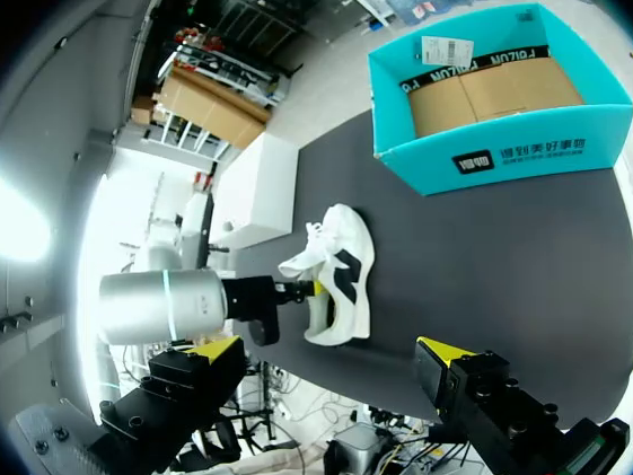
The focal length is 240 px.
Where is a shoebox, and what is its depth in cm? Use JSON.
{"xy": [493, 95], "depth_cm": 30.5}
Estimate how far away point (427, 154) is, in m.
0.28
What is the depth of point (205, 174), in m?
4.65
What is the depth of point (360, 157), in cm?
54.7
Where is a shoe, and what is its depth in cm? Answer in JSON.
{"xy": [341, 249], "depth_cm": 45.8}
